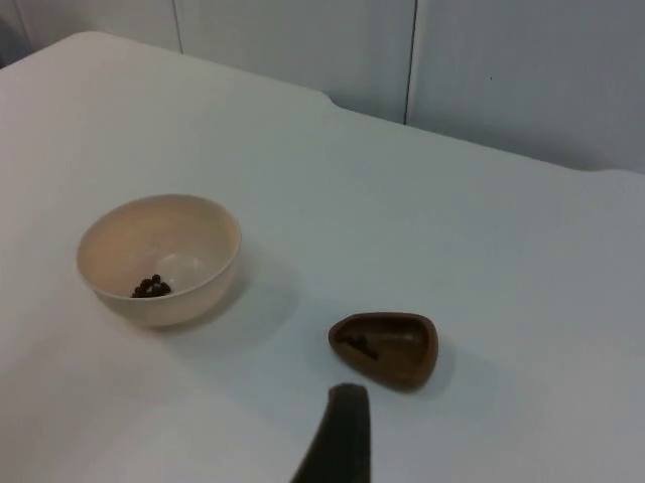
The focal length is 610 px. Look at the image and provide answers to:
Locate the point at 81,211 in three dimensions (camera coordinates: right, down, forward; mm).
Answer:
(-272, -54, 700)

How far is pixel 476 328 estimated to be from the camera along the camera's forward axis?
56.7 cm

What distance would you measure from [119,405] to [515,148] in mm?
584

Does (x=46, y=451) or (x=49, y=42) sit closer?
(x=46, y=451)

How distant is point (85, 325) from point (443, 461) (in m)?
0.34

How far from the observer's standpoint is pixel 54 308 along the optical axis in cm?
58.7

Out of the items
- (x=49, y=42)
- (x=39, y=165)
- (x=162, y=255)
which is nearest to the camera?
(x=162, y=255)

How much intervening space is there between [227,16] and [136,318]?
55.8 centimetres

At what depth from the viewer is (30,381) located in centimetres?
52.5

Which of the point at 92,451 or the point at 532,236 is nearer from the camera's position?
the point at 92,451

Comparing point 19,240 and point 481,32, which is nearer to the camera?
point 19,240

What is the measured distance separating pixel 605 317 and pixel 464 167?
0.27 metres

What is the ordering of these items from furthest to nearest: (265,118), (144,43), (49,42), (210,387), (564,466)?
(49,42), (144,43), (265,118), (210,387), (564,466)

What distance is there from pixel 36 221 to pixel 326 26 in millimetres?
450

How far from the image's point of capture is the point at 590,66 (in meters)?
0.70

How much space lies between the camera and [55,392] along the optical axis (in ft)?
1.69

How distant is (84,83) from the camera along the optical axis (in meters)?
0.94

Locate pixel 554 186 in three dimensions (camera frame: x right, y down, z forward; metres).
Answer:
(0.277, -0.086, 0.735)

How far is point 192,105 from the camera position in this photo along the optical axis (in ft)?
2.91

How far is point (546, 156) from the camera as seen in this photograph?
79.8cm

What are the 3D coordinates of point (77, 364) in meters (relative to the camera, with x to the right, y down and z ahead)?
(-0.212, 0.092, 0.538)

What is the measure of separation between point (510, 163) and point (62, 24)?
32.50 inches

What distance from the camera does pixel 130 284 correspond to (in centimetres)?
59.8
